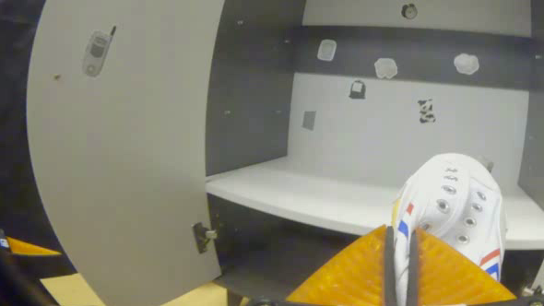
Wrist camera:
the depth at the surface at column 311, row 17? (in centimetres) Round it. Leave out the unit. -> 60
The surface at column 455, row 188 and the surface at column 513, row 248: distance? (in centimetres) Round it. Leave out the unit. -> 19
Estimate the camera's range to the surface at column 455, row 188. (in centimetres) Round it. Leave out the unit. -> 14
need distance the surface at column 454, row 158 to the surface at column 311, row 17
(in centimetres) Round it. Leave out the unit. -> 56
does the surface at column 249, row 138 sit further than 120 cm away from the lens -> no
